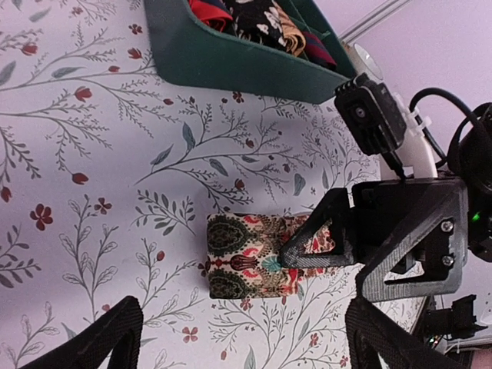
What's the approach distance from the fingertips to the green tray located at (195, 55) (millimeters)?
It's 166 mm.
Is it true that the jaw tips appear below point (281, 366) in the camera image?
No.
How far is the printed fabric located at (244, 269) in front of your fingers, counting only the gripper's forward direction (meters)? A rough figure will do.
About 0.07 m along the axis.
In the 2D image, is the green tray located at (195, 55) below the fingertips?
No.
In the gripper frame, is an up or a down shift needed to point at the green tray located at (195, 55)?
The gripper should go up.
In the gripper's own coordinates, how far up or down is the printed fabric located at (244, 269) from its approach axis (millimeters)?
It's 40 mm down.
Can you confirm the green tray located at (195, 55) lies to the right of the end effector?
no
